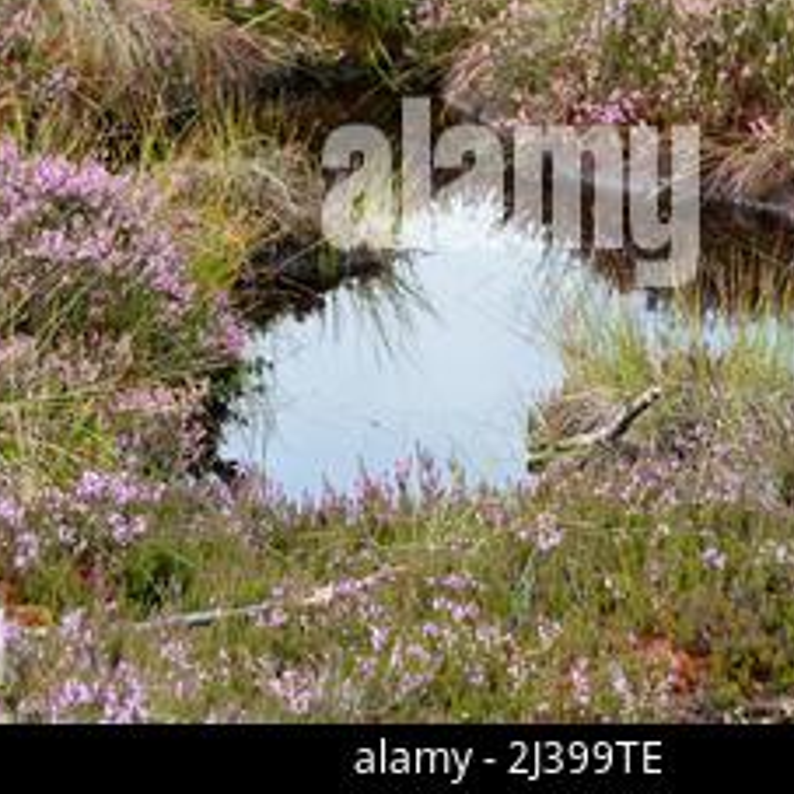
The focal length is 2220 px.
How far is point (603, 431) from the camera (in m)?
6.539
